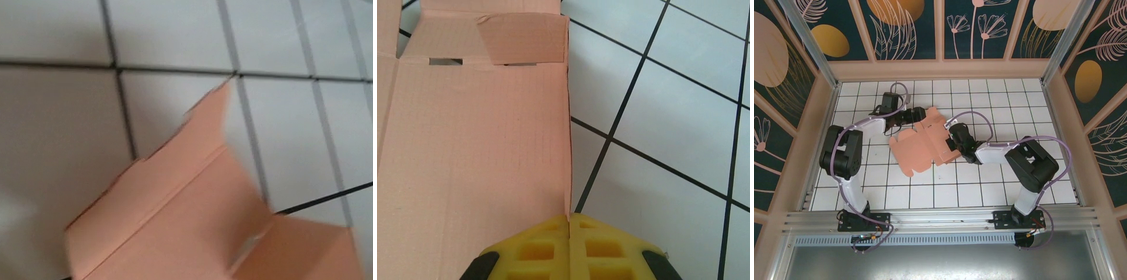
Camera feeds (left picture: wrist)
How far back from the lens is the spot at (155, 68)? Roughly 22 cm.
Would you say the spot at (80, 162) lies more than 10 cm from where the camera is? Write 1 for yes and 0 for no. 1
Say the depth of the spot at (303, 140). Roughly 31 cm.
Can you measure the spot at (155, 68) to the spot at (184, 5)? Roughly 6 cm.
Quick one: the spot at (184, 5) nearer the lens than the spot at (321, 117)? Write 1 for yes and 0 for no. 1
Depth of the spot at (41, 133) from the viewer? Roughly 17 cm.
